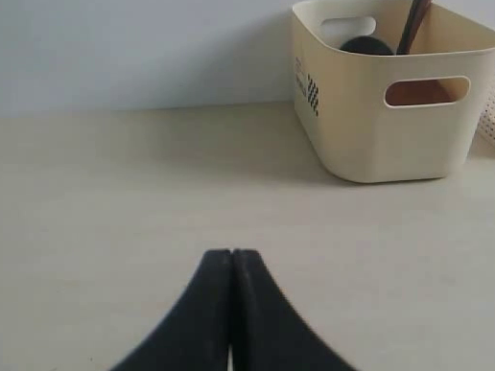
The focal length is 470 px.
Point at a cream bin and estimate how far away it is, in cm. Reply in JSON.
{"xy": [388, 127], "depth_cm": 45.5}
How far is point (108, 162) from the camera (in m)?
0.560
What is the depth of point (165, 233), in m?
0.441
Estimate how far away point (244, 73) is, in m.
0.674
